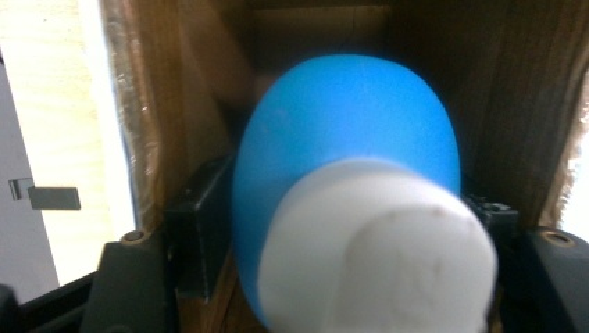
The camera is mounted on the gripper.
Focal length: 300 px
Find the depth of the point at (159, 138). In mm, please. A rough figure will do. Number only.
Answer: 76
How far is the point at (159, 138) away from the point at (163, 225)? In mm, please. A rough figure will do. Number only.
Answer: 22
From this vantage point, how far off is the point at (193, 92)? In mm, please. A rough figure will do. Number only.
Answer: 83
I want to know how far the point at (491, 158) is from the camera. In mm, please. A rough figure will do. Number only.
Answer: 78
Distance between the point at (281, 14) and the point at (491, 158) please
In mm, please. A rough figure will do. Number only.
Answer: 175
